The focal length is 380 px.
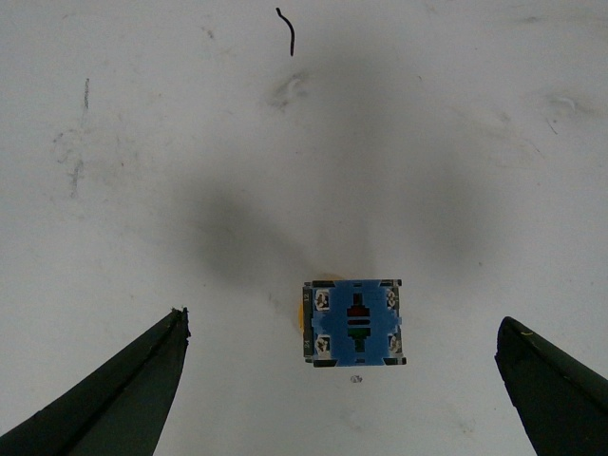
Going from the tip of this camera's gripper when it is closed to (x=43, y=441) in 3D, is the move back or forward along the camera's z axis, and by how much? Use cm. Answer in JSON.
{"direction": "back", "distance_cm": 4.3}

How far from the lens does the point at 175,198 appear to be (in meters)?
0.21

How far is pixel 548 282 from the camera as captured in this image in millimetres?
211

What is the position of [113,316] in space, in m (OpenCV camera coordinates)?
(-0.101, 0.044, 0.198)

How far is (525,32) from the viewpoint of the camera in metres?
0.24

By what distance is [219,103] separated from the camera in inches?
8.75

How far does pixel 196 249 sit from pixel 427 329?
0.433 feet

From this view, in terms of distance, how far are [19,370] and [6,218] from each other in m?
0.08

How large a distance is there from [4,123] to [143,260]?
117 millimetres

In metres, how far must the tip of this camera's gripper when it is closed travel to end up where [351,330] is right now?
0.03

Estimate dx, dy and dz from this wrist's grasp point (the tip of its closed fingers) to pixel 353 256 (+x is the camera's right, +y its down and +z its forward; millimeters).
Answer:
(18, -8, 107)

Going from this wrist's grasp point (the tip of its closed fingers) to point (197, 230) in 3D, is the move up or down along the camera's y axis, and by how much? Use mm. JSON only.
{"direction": "up", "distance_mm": 23}

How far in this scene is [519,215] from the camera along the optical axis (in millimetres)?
217

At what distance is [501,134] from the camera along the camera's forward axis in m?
0.23

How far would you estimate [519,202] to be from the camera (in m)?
0.22

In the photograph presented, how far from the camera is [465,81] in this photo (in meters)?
0.23

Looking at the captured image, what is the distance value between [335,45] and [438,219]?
0.406ft

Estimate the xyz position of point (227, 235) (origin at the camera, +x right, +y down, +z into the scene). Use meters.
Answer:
(-0.042, 0.001, 0.208)

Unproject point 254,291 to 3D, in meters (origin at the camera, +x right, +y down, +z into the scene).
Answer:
(-0.027, 0.031, 0.203)

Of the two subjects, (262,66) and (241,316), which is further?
(262,66)

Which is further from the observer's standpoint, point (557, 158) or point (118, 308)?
point (557, 158)

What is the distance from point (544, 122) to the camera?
22.9 centimetres

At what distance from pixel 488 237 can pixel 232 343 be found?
15.4cm
